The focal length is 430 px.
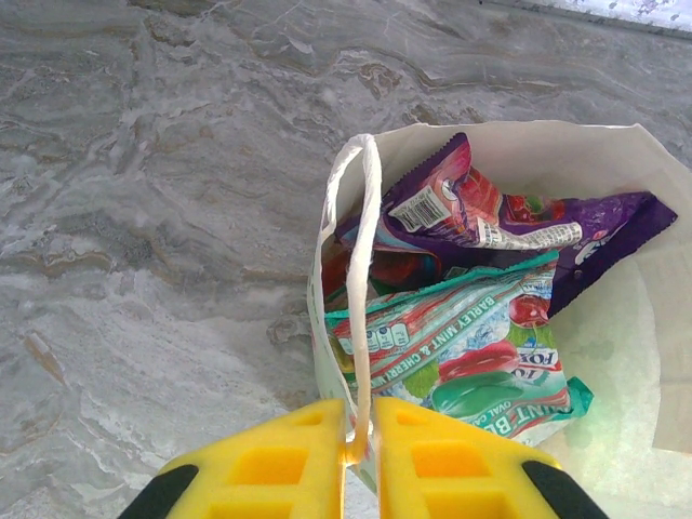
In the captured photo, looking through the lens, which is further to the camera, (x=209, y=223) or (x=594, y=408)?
(x=209, y=223)

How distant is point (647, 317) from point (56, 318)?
0.43 m

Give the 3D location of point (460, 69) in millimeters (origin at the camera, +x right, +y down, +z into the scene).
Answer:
(137, -240, 532)

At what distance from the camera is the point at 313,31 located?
49.3 centimetres

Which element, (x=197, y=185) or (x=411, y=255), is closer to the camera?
(x=411, y=255)

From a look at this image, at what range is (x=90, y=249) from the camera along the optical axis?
37.5cm

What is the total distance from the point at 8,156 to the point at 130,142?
102 millimetres

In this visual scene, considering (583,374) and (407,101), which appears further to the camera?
(407,101)

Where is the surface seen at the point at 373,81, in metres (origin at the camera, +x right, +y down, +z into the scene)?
(0.026, -0.209, 0.495)

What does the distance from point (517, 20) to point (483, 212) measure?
0.49m

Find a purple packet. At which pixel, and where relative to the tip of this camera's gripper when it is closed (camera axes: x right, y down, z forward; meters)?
(477,221), offset (0.062, -0.055, 0.120)

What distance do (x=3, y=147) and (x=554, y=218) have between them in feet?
1.50

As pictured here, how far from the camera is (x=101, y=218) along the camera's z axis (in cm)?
38.3

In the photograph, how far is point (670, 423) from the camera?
0.22m

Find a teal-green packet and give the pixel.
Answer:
(477, 346)

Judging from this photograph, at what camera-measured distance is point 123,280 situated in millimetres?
375

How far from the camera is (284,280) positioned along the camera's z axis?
0.41 m

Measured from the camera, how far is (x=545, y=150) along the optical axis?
0.689ft

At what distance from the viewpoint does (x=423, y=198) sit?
20.3 cm
